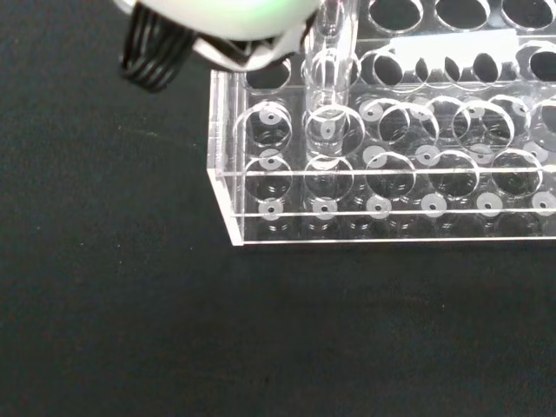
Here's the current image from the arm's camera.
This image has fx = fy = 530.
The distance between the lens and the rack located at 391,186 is 23.5 cm.
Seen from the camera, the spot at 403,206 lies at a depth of 23.4 cm.
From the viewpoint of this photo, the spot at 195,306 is 22.7 cm away.
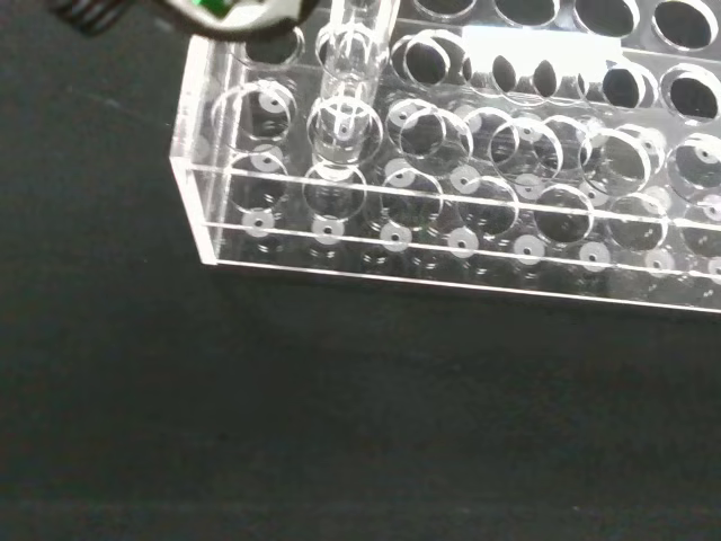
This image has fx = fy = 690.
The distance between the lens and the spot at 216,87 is 18.9 cm.
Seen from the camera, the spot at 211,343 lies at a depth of 22.7 cm.
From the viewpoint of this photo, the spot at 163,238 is 23.7 cm away.
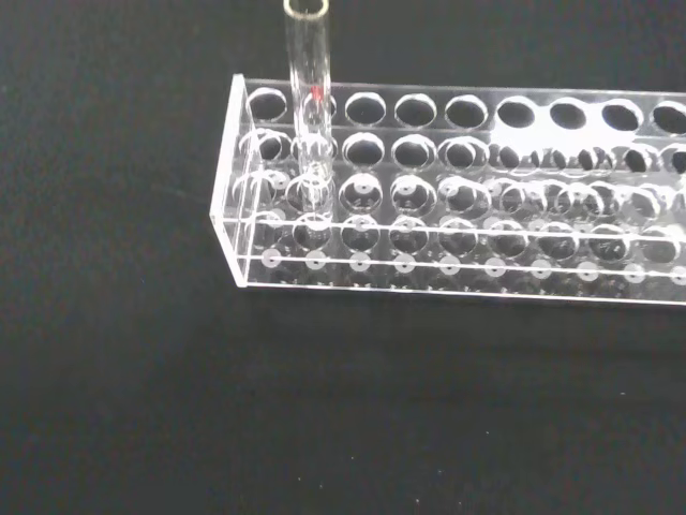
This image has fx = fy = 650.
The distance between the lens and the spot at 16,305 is 34.7 cm.
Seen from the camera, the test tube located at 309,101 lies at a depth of 27.3 cm.
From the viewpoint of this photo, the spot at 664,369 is 33.0 cm away.
